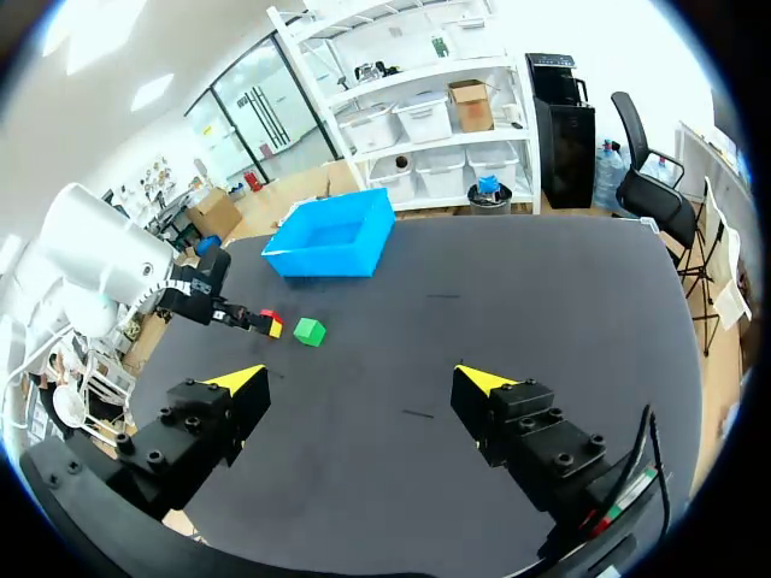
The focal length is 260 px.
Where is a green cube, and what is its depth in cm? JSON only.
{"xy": [309, 331], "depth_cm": 34.5}
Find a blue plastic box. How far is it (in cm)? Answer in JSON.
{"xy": [333, 237], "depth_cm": 53.7}
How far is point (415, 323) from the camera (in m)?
0.325
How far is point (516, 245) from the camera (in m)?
0.343
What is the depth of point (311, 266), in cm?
44.8
